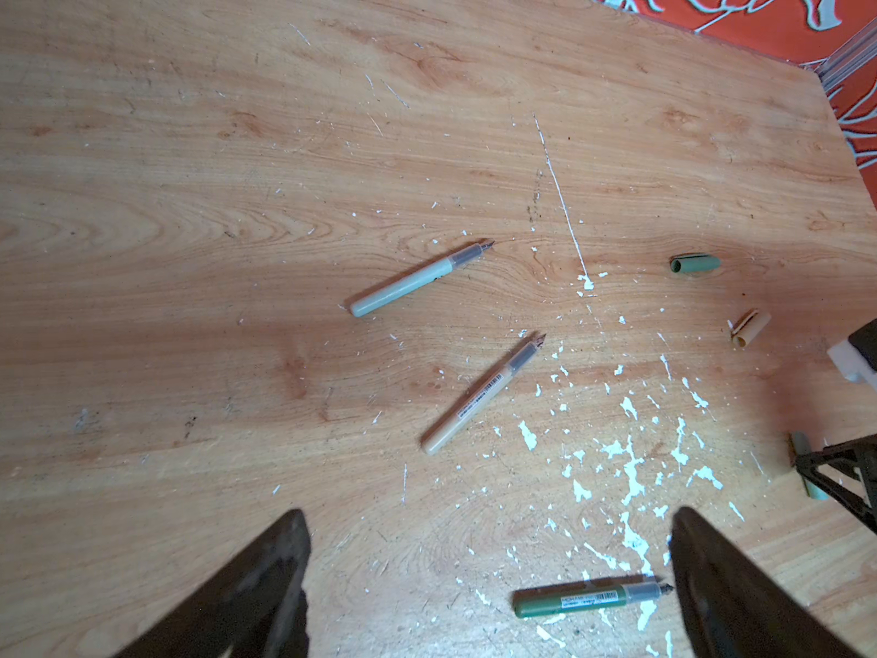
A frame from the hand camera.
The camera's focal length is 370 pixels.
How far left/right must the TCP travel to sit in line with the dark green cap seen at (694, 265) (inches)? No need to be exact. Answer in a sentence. The side-to-side move that centers the gripper on the dark green cap seen at (694, 265) is 8 in right.
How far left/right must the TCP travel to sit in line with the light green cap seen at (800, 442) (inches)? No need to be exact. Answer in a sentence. The side-to-side move that centers the gripper on the light green cap seen at (800, 442) is 12 in right.
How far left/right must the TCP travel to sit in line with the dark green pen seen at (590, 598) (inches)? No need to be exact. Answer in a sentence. The side-to-side move that centers the gripper on the dark green pen seen at (590, 598) is 3 in right.
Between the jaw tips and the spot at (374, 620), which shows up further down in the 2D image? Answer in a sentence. The spot at (374, 620) is further down in the 2D image.
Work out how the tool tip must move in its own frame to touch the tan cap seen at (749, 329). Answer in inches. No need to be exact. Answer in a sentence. In gripper coordinates, the offset from the fingertips to the tan cap seen at (749, 329) is 11 in right, 4 in down and 11 in forward.
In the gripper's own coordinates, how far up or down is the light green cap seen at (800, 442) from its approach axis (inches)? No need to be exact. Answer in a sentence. For the arm to point straight at the light green cap seen at (800, 442), its up/down shift in gripper coordinates is 7 in down.
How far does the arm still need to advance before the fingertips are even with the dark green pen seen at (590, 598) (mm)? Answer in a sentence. The along-axis distance from the fingertips to the dark green pen seen at (590, 598) works out to 81 mm.
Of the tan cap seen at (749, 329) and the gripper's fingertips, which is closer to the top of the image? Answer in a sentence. The tan cap seen at (749, 329) is closer to the top edge than the gripper's fingertips.
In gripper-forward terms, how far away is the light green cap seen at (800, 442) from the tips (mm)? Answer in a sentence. For the fingertips to be even with the light green cap seen at (800, 442), the arm must advance 207 mm.
